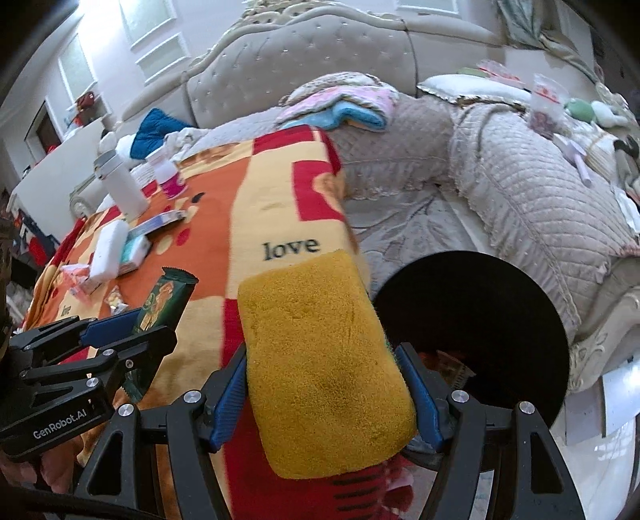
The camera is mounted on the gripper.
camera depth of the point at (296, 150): 15.3in
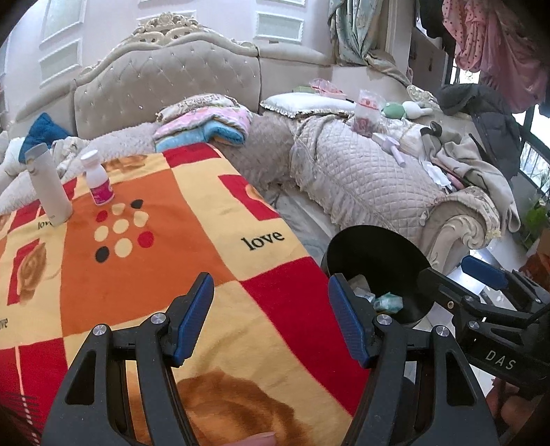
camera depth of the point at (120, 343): 2.3in
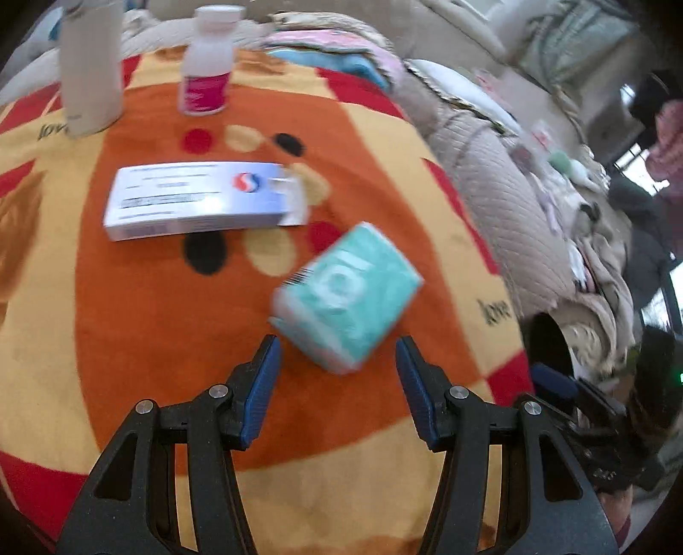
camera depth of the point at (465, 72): 43.3in
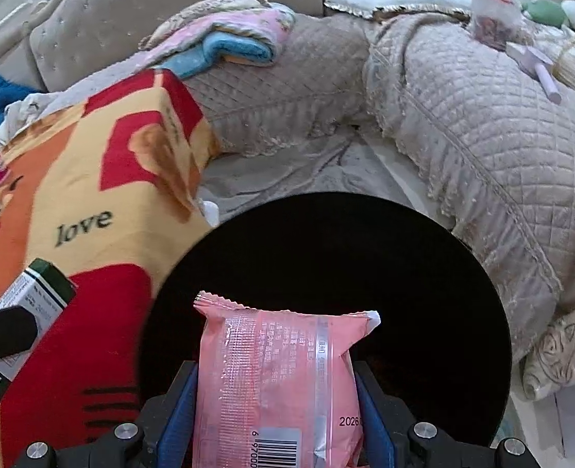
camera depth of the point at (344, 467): 2.9in
